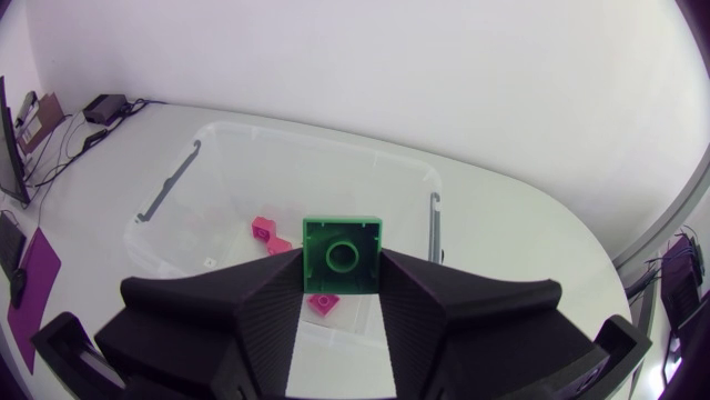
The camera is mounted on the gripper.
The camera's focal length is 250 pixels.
Between the surface at (523, 36) and the small green hard-plastic duplo brick seen at (343, 256), how far is it?
Options: 49.4 cm | 79.5 cm | 30.7 cm
Answer: 49.4 cm
Measure how far the surface at (409, 216) and the surface at (427, 233) are from each other.
Options: 2.0 cm | 3.4 cm | 5.8 cm | 9.8 cm
Answer: 5.8 cm
Is the small green hard-plastic duplo brick seen at (343, 256) nearer than 5 cm to the camera or not?
Options: Yes | No
Answer: No
In this picture, how far from the camera is the surface at (316, 315)?
Options: 30.9 cm | 20.0 cm
Answer: 30.9 cm
I'm trying to figure out if the surface at (427, 268) or the surface at (275, 159) is closer to the camera. Which?
Options: the surface at (427, 268) | the surface at (275, 159)
Answer: the surface at (427, 268)
What's the depth to the surface at (523, 36)?
Options: 8.7 cm | 4.6 cm | 31.4 cm | 16.6 cm
Answer: 31.4 cm
